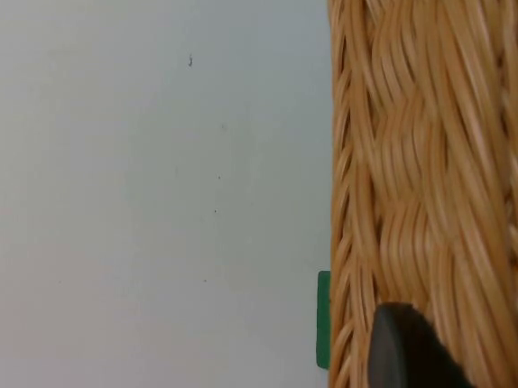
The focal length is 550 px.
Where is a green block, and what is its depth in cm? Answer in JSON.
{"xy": [320, 360], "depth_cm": 28.2}
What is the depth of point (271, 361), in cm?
28.7
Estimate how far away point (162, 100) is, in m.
0.28
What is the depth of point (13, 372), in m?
0.23
